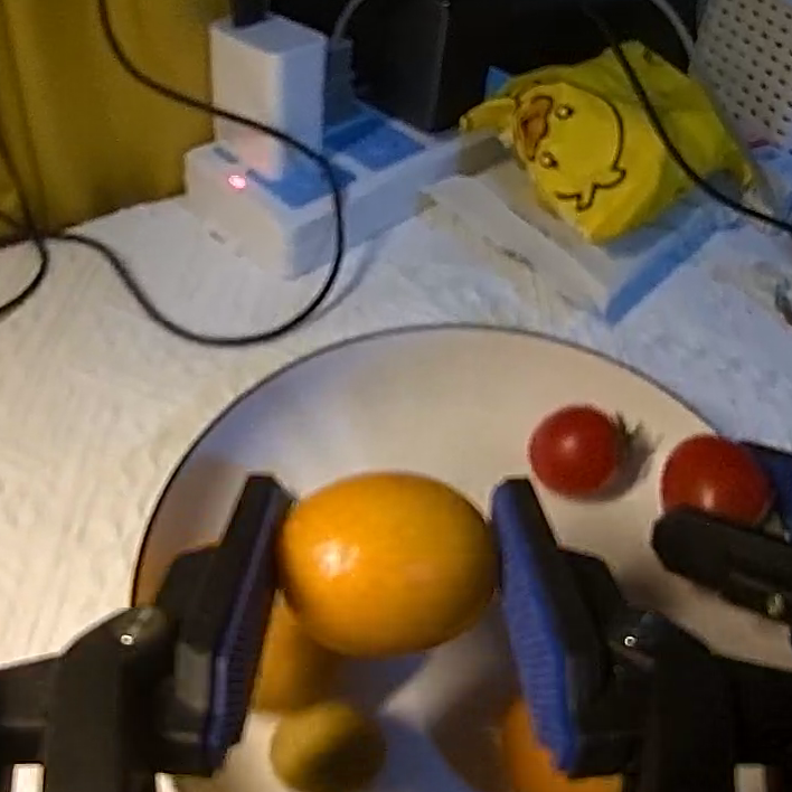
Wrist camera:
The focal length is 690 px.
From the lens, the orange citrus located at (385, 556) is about 4 in away.
